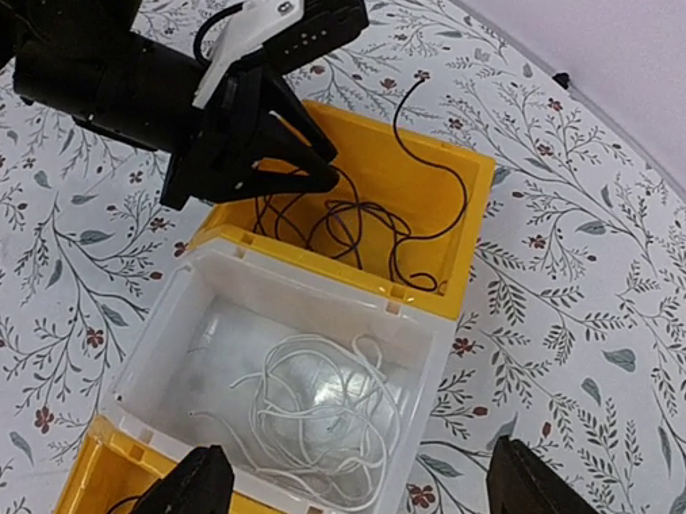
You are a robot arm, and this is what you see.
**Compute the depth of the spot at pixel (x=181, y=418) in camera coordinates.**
28.0 cm

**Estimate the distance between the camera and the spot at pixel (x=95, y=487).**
22.3 cm

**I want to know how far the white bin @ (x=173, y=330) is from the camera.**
27.8 cm

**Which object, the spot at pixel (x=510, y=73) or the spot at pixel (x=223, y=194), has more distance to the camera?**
the spot at pixel (x=510, y=73)

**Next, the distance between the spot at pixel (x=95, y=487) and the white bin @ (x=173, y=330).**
11.2 cm

